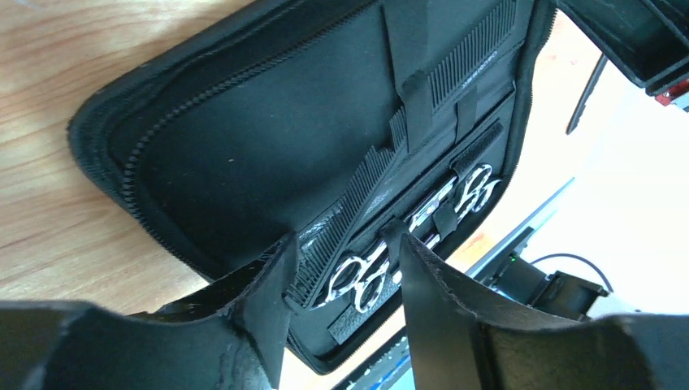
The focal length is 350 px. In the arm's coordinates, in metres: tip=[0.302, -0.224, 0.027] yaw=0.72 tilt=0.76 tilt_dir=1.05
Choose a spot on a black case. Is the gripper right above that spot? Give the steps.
Black case: pixel (295, 125)
Where the gripper would land: (330, 226)
Offset right in the image ≈ -0.014 m
Offset up in the image ≈ 0.054 m
Image right, in the arm's axes = (cos(yaw), sin(yaw)) = (cos(0.72), sin(0.72)) = (0.752, 0.659)
Image up, in the arm's axes = (-sin(yaw), cos(yaw)) = (-0.659, 0.752)
Move = offset right · image right + offset up · image up = -0.014 · (0.752, 0.659) + 0.054 · (-0.659, 0.752) = (-0.046, 0.031) m
Goal = tip + move = (0.302, -0.224) + (-0.046, 0.031) = (0.256, -0.193) m
Distance to move = √((-0.046)² + 0.031²) = 0.055 m
Lined up (within 0.02 m)? 0.055 ≥ 0.02, so no
